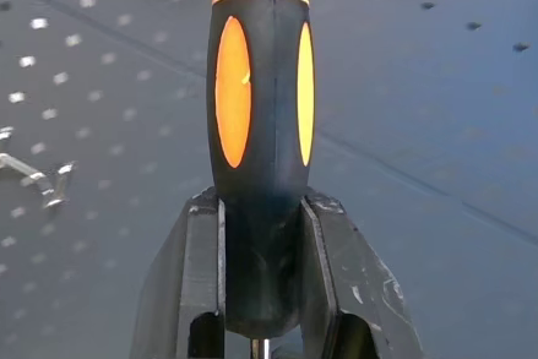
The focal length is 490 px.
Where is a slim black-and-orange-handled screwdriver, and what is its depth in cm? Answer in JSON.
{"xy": [260, 53], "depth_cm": 10.6}
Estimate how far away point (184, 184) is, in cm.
29.3
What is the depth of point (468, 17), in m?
0.239
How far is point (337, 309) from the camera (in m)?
0.080
